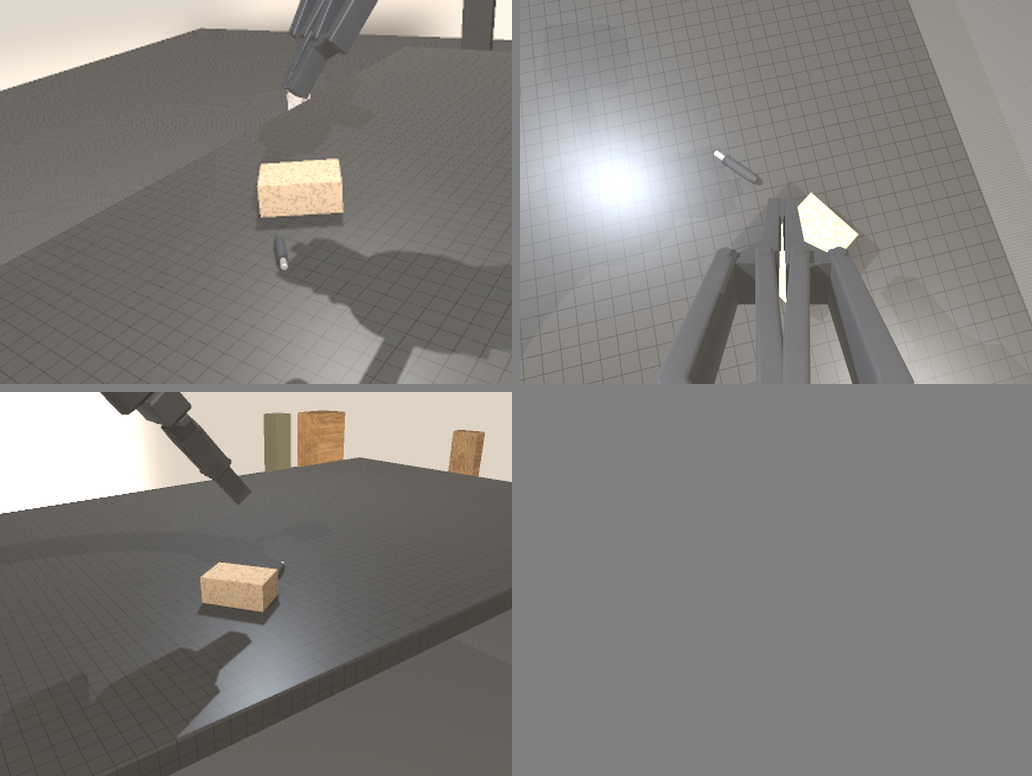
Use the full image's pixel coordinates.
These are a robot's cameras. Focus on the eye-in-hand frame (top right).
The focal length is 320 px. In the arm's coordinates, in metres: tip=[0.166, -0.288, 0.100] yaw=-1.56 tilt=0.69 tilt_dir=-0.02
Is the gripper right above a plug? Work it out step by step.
Plug: pixel (737, 167)
Spot straight below the gripper: (779, 230)
Offset right in the picture ~ -0.036 m
Offset up in the picture ~ 0.057 m
Picture right, in the arm's axes = (cos(yaw), sin(yaw)) = (cos(-1.56), sin(-1.56)) = (0.011, -1.000)
Picture up, in the arm's axes = (-sin(yaw), cos(yaw)) = (1.000, 0.011)
Move = offset right * picture right + offset up * picture up = -0.036 * (0.011, -1.000) + 0.057 * (1.000, 0.011) = (0.057, 0.037) m
New position = tip + move = (0.166, -0.288) + (0.057, 0.037) = (0.223, -0.251) m
Length of the move = sqrt(0.057**2 + 0.037**2) = 0.068 m
Lined up (within 0.02 m)? 0.068 >= 0.02, so no
